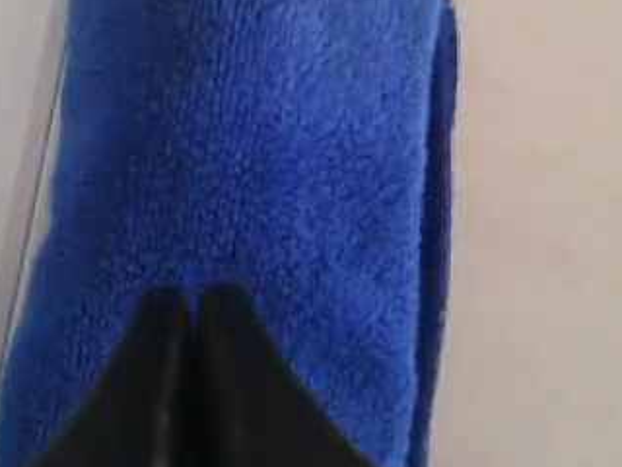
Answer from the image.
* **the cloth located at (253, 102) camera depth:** 5.6 inches
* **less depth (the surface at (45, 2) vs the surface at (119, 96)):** the surface at (119, 96)
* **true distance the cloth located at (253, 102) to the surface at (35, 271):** 1.7 inches
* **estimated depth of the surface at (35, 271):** 5.9 inches
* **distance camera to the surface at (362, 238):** 6.1 inches
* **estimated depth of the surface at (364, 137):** 6.1 inches
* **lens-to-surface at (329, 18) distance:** 5.9 inches
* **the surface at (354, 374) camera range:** 6.2 inches
